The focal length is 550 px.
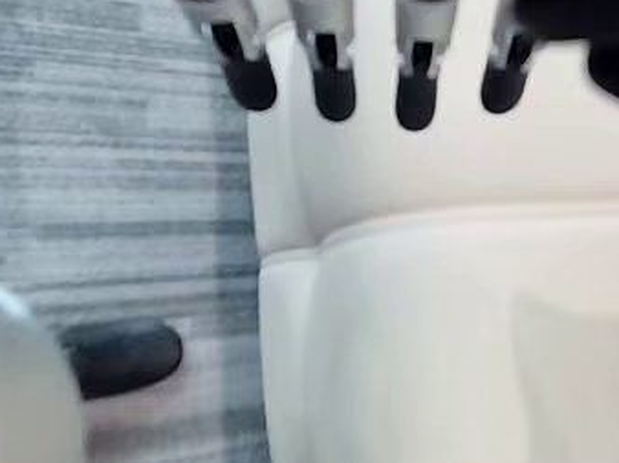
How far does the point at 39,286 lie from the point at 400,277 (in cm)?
40.4

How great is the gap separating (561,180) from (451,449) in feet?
0.47

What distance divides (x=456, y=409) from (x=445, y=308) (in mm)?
46

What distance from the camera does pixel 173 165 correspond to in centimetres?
60.1

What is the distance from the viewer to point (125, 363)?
527 millimetres

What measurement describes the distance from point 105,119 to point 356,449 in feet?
1.45

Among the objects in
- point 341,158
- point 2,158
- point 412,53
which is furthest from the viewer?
point 2,158

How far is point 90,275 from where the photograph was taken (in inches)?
22.33

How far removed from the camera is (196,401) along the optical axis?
0.58 meters

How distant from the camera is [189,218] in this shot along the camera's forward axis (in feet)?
1.96

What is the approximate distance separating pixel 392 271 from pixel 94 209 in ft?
1.28

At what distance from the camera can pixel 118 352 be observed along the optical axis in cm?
52.9

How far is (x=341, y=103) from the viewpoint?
0.16 meters

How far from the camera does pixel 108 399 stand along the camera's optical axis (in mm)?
554

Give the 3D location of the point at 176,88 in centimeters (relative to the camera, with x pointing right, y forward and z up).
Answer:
(-13.7, 61.4, 15.1)

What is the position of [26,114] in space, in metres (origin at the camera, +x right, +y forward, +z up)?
(-0.262, 0.576, 0.112)

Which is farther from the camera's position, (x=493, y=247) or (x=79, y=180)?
(x=79, y=180)

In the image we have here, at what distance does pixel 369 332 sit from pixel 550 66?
17.1 centimetres

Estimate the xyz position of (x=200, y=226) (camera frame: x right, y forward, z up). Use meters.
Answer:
(-0.109, 0.601, 0.006)

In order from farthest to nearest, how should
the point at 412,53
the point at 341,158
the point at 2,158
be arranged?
the point at 2,158 → the point at 341,158 → the point at 412,53

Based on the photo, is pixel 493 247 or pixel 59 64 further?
pixel 59 64

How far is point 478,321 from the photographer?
25.4cm

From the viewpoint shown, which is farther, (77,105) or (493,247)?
(77,105)
